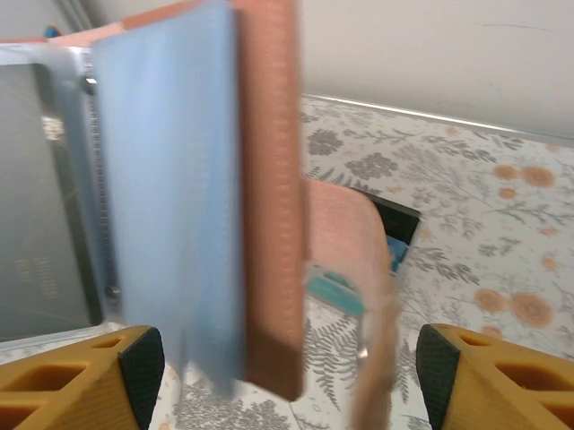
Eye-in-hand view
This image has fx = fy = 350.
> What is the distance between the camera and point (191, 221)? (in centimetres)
9.4 centimetres
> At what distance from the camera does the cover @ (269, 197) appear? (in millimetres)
81 millimetres
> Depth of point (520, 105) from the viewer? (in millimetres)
559 millimetres
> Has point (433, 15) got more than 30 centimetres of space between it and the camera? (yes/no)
yes
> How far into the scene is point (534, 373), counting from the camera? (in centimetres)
7.0 centimetres
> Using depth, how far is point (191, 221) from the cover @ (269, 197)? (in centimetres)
2.6 centimetres
